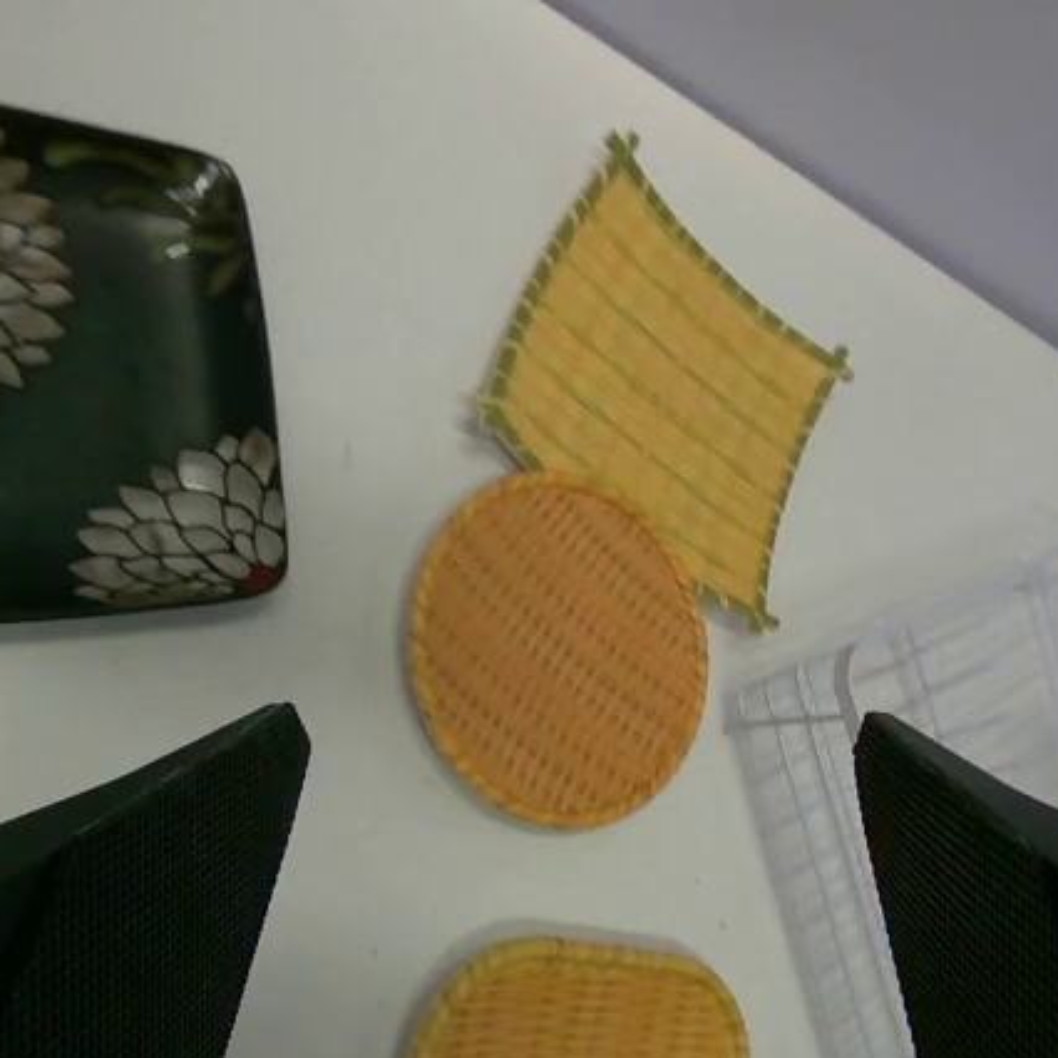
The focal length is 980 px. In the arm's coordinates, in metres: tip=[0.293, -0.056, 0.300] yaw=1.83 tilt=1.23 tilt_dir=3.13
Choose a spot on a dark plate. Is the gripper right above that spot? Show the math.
Dark plate: pixel (50, 433)
Where the gripper would land: (149, 792)
Gap right in the picture ≈ -0.054 m
Gap up in the picture ≈ 0.132 m
Picture right, in the arm's axes = (cos(yaw), sin(yaw)) = (cos(1.83), sin(1.83)) = (-0.256, 0.967)
Picture up, in the arm's axes = (-sin(yaw), cos(yaw)) = (-0.967, -0.256)
Move = gap right × picture right + gap up × picture up = -0.054 × (-0.256, 0.967) + 0.132 × (-0.967, -0.256) = (-0.114, -0.086) m
Target = tip + move = (0.293, -0.056) + (-0.114, -0.086) = (0.179, -0.142) m
Distance to move = √((-0.114)² + (-0.086)²) = 0.143 m
Lined up (within 0.02 m)? 0.143 ≥ 0.02, so no
